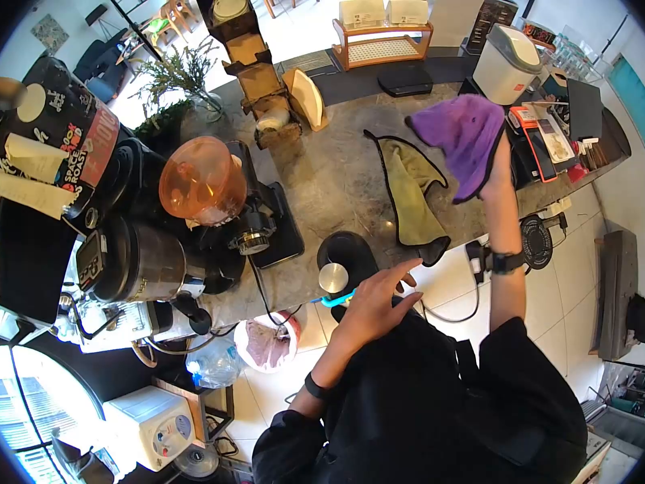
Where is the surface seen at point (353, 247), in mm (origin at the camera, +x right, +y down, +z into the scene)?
(71, 14, 568)

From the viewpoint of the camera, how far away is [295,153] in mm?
640

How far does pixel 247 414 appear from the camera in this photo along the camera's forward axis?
4.874 feet

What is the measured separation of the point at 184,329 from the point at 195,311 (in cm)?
26.1

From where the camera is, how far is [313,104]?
0.604 meters

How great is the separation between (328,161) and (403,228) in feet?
0.846

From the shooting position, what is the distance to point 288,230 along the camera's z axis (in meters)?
0.584

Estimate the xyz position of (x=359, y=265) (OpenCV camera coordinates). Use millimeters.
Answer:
(85, 53, 567)

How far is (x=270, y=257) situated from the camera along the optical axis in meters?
0.588

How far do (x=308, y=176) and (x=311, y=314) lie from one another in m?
1.086

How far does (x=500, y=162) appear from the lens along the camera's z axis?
268mm

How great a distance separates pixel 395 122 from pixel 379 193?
229 millimetres

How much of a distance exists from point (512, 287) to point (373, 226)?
0.348 m

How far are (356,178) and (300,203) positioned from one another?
0.154 m

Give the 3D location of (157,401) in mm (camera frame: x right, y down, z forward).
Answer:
(-861, 823, 869)

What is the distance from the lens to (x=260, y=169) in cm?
64.8

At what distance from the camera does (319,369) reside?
1.137ft

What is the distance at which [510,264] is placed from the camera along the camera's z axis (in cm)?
29.8

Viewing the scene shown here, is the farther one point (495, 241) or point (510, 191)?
point (495, 241)
